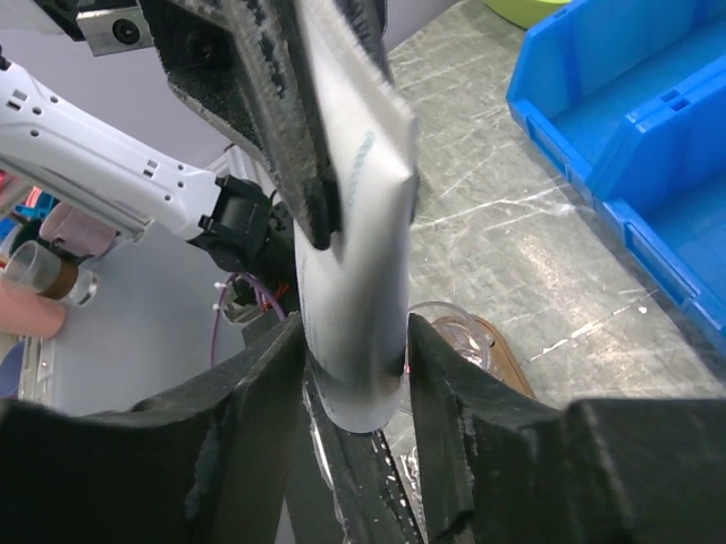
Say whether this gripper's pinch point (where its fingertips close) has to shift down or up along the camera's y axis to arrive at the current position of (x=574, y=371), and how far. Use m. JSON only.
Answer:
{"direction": "down", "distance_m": 0.067}

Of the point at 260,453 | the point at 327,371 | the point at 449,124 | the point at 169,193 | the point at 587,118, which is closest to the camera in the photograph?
the point at 260,453

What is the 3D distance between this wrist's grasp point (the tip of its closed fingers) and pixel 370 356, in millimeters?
50

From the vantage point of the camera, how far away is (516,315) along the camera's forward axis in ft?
1.37

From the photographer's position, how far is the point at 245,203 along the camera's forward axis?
1.527 ft

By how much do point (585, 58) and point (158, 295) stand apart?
2.096 feet

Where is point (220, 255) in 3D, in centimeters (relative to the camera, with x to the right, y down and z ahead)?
(-15.9, -1.5, 47.0)

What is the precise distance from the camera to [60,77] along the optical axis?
22.88 inches

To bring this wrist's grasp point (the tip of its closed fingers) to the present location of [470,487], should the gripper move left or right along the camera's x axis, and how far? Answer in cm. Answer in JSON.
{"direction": "right", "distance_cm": 1.8}

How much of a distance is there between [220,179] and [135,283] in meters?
0.37

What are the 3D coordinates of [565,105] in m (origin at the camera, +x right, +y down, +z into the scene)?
(0.210, -0.177, 0.478)

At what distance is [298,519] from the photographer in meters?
0.43

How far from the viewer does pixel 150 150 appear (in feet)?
1.35

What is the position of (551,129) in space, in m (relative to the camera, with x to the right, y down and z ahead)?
(0.170, -0.132, 0.418)

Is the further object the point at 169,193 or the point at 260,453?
the point at 169,193

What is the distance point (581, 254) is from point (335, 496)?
0.33 m

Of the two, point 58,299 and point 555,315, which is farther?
point 58,299

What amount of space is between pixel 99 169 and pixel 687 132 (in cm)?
47.7

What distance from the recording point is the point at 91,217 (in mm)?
755

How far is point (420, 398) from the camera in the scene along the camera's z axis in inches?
3.93

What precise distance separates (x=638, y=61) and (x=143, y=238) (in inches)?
29.70

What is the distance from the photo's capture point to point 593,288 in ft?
1.30

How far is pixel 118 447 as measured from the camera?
4.5 centimetres

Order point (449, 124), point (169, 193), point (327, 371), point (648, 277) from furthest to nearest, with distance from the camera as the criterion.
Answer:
point (449, 124) > point (169, 193) > point (648, 277) > point (327, 371)

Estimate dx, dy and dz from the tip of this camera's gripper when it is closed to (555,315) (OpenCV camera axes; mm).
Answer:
(171, 23, 252)

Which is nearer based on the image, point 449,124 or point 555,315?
point 555,315

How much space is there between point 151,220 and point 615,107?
717 mm
